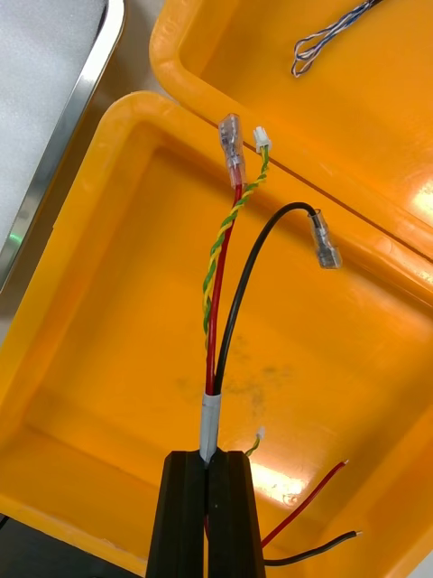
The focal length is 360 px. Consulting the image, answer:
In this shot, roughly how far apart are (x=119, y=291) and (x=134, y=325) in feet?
0.100

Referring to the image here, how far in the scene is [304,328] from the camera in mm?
286

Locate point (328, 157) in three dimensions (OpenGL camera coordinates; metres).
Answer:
(0.085, 0.093, -0.252)

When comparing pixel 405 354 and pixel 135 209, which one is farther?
pixel 405 354

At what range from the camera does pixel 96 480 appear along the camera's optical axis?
1.000 feet

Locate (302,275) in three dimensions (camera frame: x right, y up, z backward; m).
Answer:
(0.072, 0.010, -0.275)

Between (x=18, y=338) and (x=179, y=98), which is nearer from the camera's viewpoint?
(x=179, y=98)

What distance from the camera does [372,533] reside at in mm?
299

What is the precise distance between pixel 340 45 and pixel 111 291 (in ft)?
0.775

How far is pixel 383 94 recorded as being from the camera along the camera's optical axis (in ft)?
0.789

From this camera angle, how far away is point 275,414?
30.7 cm

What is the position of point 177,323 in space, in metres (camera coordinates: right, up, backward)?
(-0.025, -0.028, -0.287)

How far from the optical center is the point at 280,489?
329 millimetres

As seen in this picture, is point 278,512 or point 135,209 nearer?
point 135,209

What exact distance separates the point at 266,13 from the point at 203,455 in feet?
0.864

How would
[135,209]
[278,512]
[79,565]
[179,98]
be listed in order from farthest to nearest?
[79,565] > [278,512] > [135,209] > [179,98]

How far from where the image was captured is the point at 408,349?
29.0cm

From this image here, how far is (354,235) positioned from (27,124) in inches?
9.00

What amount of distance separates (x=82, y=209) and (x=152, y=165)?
2.97 inches

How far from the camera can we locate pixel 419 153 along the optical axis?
0.821 feet

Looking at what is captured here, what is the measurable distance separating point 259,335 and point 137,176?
0.153 m

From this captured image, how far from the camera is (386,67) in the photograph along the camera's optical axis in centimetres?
23.6

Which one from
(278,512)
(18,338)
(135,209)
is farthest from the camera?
(278,512)
